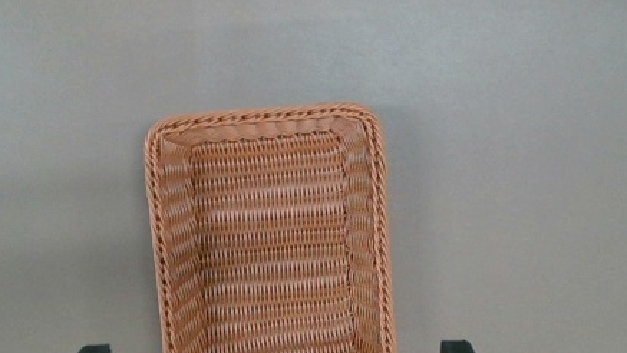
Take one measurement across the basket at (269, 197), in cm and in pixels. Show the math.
Physical span ≈ 24.2 cm
Edge pixels: (157, 276), (387, 257)
Span in pixels = √((387 − 157)² + (276 − 257)²) = 231 px
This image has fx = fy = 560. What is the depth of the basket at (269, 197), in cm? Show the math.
Distance = focal length × physical span ÷ span in pixels = 560 × 24.2 ÷ 231 = 58.7 cm
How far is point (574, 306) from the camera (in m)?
0.66
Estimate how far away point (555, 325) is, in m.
0.66
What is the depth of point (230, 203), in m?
0.63
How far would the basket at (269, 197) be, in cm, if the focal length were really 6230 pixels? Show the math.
Distance = focal length × physical span ÷ span in pixels = 6230 × 24.2 ÷ 231 = 652.7 cm
